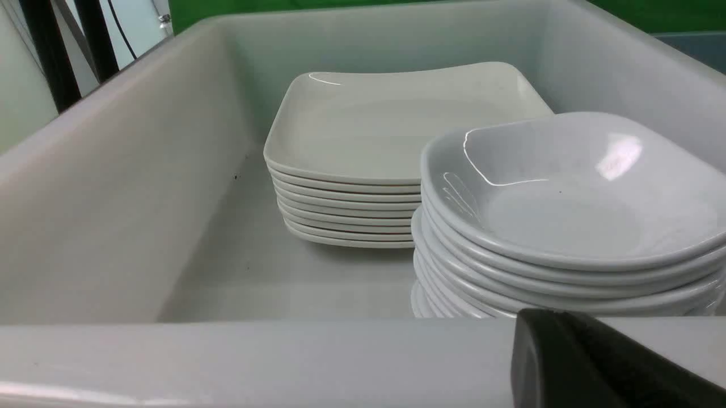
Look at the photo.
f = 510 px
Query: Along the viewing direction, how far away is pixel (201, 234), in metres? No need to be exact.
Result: It's 0.45 metres away.
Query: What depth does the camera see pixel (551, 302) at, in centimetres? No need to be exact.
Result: Somewhere near 19 centimetres.
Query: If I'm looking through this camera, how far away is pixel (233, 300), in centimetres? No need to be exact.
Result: 37 centimetres or so.
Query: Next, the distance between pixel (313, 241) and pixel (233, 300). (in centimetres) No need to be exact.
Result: Close to 7 centimetres.
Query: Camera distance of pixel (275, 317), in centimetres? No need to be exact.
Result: Pixel (275, 317) sits about 35 centimetres away.
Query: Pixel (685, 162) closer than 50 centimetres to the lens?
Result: yes
